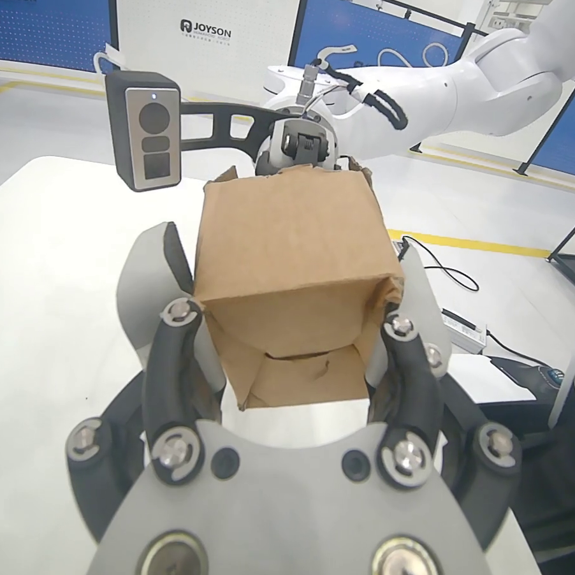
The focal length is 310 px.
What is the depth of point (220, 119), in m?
0.223
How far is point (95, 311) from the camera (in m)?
0.312
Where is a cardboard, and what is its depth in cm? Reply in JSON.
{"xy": [299, 273], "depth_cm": 10.3}
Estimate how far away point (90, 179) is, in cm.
48.7
